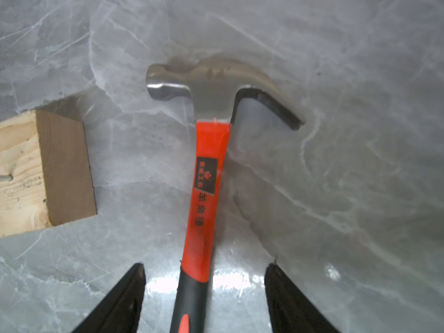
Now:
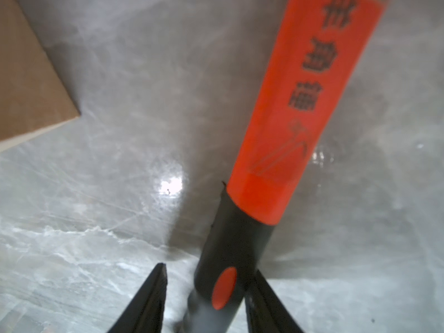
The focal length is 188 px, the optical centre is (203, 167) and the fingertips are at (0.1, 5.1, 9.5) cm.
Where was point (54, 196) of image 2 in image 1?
[65, 254]
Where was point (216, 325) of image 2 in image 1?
out of view
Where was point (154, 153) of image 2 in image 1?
[124, 238]
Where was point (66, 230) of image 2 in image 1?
[61, 280]
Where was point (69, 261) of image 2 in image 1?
[51, 308]
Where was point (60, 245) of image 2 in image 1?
[51, 292]
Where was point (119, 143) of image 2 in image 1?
[109, 230]
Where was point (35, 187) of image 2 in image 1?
[57, 248]
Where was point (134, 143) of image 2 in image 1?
[116, 231]
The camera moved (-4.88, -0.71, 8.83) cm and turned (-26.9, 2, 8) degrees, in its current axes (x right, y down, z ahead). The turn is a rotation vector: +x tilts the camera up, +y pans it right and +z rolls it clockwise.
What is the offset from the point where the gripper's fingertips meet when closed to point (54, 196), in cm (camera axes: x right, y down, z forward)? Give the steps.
In image 1: (65, 254)
Lens distortion: small, but non-square pixels can throw off triangulation
Estimated depth ≈ 9.8 cm
Right of the camera = (x - centre x) × depth / focal length = (54 - 203) × 9.8 / 188 = -7.8 cm
Down from the camera = (y - centre y) × depth / focal length = (196 - 167) × 9.8 / 188 = 1.5 cm
From the fingertips = (right, down, depth) - fingertips = (-7.8, 1.5, 9.8) - (0.1, 5.1, 9.5) = (-7.9, -3.6, 0.3) cm
Is that point where the fingertips would close? no
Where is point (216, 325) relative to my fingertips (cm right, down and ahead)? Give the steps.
In image 1: out of view, so can't triangulate
Estimated depth ≈ 8.4 cm
Right of the camera ≈ 0.6 cm
Down from the camera ≈ 6.7 cm
From the fingertips = (right, down, depth) - fingertips = (0.6, 6.7, 8.4) - (0.1, 5.1, 9.5) = (0.5, 1.6, -1.1) cm
Is that point where the fingertips would close? yes
